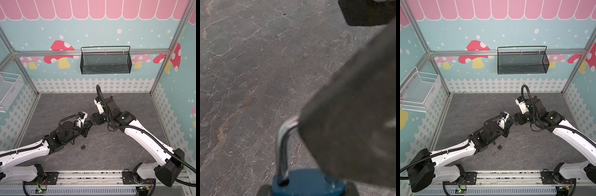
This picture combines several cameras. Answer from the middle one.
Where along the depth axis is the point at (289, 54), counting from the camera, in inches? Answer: 18.5
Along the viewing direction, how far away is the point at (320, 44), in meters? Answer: 0.498
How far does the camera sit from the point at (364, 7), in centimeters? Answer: 11.9
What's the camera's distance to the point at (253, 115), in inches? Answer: 15.2
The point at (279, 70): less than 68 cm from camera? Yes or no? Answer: yes
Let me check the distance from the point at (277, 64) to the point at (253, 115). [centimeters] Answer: 10.6
